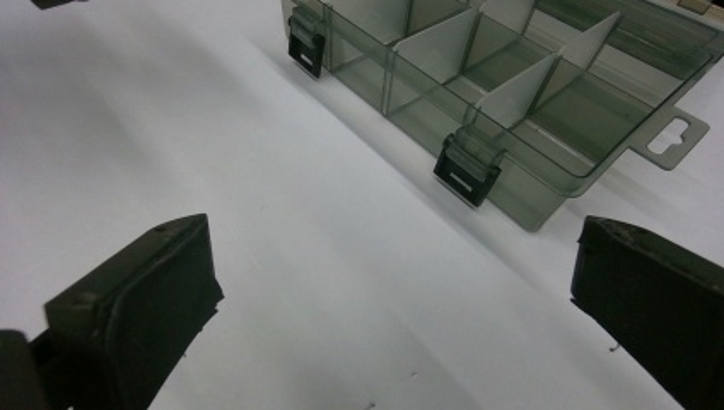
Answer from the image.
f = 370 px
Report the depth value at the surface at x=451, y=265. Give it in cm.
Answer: 15.3 cm.
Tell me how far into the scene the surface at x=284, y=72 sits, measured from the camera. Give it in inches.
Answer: 8.6 in.
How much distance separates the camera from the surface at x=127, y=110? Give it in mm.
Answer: 194 mm.
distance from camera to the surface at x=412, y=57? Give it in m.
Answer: 0.182 m.
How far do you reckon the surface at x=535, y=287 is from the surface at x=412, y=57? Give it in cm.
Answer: 12.0 cm.
